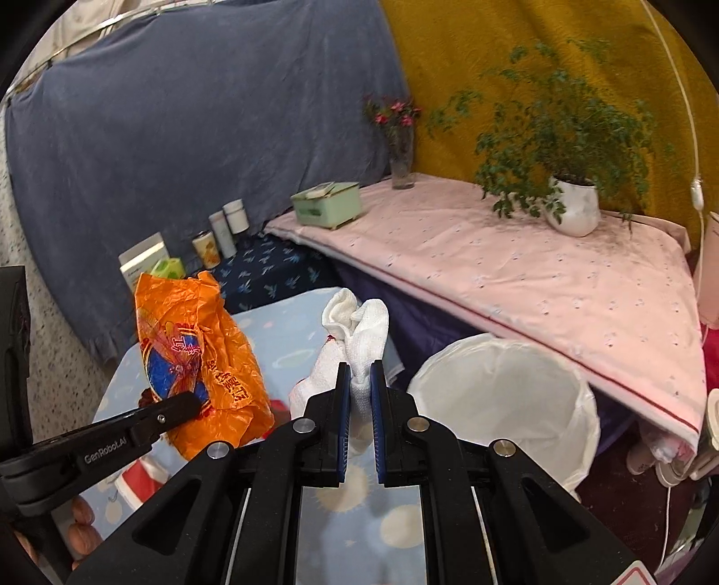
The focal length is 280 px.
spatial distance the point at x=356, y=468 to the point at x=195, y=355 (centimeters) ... 21.4
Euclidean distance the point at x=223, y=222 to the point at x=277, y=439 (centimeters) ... 110.7
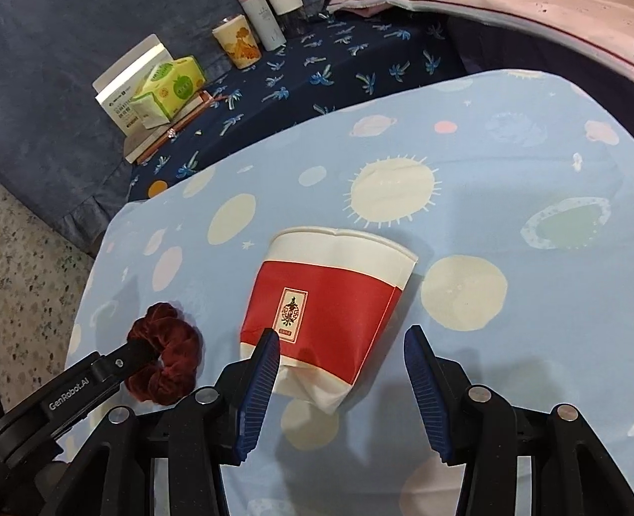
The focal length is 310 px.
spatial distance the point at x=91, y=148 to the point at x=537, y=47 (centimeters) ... 98.5
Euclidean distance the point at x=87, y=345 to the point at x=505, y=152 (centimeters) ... 46.2
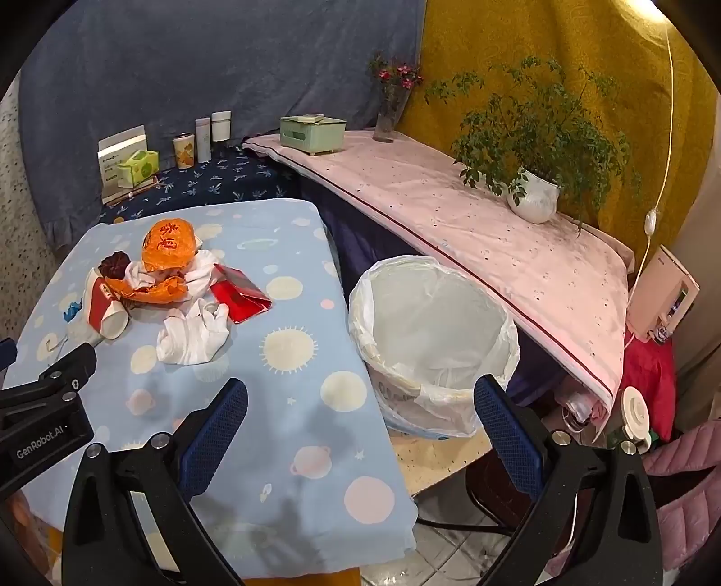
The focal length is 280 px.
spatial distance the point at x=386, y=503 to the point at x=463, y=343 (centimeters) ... 33.8
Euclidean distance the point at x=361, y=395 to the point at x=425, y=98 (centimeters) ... 125.4
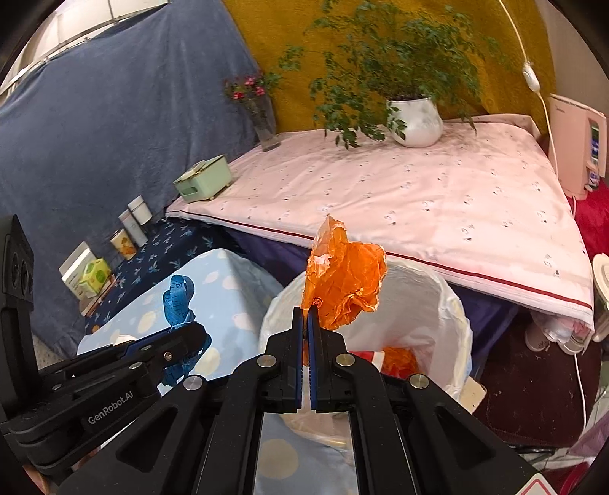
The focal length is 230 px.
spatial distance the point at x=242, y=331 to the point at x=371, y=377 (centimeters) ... 29.3
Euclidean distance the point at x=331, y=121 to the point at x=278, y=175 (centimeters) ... 24.9
